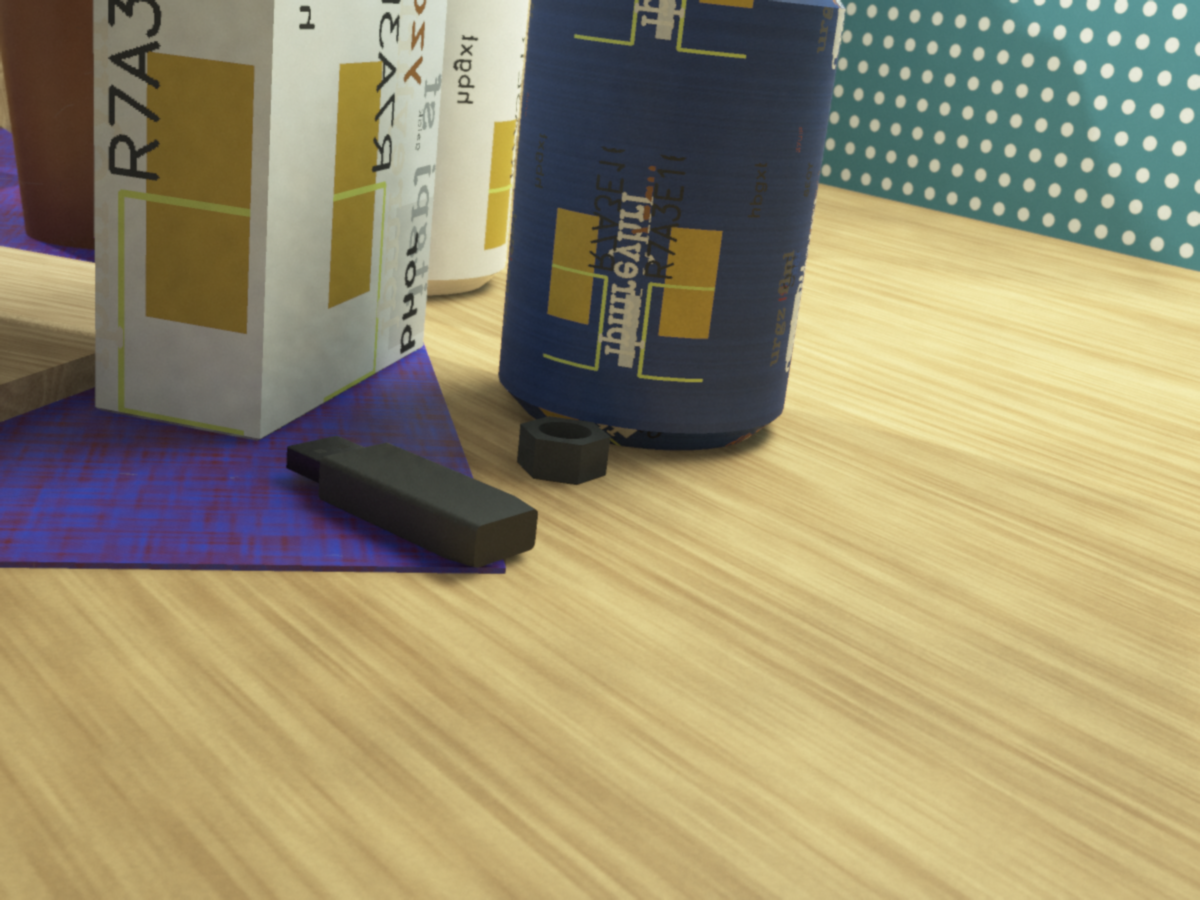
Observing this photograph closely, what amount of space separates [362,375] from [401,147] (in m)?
0.053

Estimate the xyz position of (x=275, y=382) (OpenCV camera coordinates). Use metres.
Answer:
(-0.065, -0.013, 0.283)

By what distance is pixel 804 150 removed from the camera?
294mm

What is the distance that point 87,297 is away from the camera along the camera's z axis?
1.134 feet

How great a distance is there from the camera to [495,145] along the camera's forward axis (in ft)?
1.361

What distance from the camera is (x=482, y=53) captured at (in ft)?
1.312

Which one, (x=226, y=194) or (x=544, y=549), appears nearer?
(x=544, y=549)

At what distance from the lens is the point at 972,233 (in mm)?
674

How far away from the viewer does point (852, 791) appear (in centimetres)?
18.2

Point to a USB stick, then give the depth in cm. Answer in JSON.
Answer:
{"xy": [418, 499], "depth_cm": 23.8}

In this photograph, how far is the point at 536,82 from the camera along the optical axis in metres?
0.296

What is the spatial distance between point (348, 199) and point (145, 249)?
0.150 feet

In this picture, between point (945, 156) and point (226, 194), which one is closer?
point (226, 194)

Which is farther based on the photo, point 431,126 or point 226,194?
point 431,126

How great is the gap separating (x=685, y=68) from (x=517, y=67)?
0.152m

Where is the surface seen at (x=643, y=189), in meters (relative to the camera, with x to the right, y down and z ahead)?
(0.009, -0.052, 0.284)

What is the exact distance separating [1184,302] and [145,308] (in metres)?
0.423

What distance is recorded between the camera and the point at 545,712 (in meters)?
0.193
